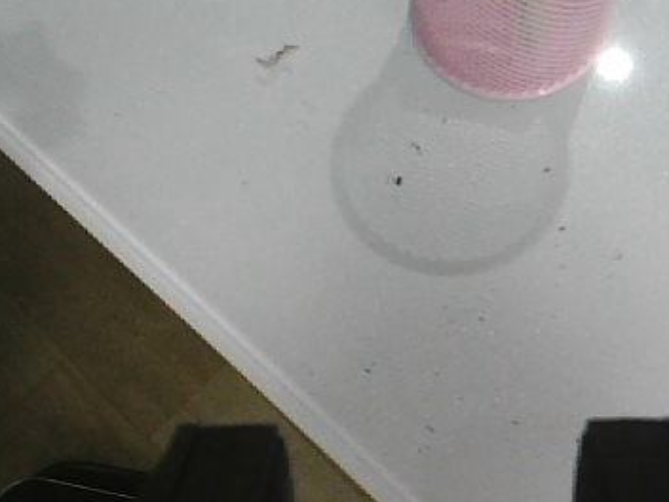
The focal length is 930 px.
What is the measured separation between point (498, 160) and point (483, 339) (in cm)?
7.2

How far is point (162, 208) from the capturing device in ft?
1.20

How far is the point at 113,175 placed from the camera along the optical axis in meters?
0.37

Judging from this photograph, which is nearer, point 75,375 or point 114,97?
point 114,97

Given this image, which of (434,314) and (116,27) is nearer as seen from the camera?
(434,314)

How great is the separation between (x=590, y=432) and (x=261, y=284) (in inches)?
9.94

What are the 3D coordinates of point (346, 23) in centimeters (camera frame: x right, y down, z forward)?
(0.5, -9.4, 38.8)

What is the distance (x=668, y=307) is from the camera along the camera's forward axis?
0.33 metres

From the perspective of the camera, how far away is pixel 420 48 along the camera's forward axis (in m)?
0.38

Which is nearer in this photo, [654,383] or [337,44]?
[654,383]

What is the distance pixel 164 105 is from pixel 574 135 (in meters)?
0.16

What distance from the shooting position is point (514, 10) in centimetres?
31.4

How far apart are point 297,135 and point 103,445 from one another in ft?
2.97

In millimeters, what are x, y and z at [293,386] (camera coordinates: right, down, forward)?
(-14, 48, 336)

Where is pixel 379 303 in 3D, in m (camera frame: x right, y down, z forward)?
(0.016, 0.019, 0.344)

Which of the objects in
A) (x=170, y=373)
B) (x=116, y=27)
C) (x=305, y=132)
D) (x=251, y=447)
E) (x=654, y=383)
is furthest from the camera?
(x=170, y=373)

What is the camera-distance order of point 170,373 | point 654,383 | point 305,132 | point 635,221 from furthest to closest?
point 170,373, point 305,132, point 635,221, point 654,383

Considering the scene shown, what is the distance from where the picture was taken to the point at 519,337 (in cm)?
33.4

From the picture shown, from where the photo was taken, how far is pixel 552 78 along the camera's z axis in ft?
1.17

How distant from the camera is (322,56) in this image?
38.4 cm

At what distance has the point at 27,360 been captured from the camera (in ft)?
4.06

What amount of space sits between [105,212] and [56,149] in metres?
0.04

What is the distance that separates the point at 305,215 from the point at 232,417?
86.1cm
